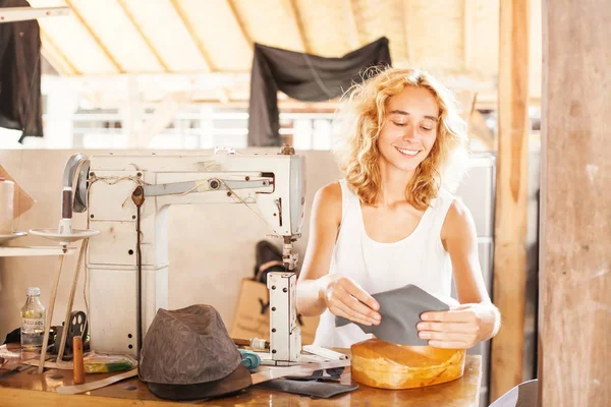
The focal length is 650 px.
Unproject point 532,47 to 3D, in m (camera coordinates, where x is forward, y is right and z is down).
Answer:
(3.30, 1.14, -0.79)

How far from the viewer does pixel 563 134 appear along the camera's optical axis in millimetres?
1245

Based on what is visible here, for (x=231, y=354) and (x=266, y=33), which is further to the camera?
(x=266, y=33)

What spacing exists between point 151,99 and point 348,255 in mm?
2059

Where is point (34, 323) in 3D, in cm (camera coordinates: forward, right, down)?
(183, -76, 33)

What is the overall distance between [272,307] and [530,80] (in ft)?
7.37

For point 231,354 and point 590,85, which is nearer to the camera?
point 590,85

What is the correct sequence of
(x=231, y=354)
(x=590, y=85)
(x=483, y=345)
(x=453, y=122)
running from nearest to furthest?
(x=590, y=85), (x=231, y=354), (x=453, y=122), (x=483, y=345)

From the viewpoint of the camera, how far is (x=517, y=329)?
3.33m

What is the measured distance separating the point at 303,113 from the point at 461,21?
0.96 m

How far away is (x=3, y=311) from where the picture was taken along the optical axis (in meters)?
3.87

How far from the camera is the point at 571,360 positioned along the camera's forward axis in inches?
49.1

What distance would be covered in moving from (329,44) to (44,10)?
1.64 m

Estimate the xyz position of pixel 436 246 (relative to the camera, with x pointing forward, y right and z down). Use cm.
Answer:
(218, 43, 14)

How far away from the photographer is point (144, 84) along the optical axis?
3.82 metres

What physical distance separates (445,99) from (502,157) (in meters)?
1.30

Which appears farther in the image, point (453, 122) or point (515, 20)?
point (515, 20)

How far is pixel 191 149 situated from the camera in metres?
3.69

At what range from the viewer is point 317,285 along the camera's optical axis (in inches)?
76.6

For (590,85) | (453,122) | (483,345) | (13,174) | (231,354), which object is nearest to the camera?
(590,85)

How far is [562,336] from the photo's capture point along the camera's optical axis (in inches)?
49.2

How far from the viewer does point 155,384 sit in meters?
1.49

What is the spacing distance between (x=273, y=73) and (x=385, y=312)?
2.41 m
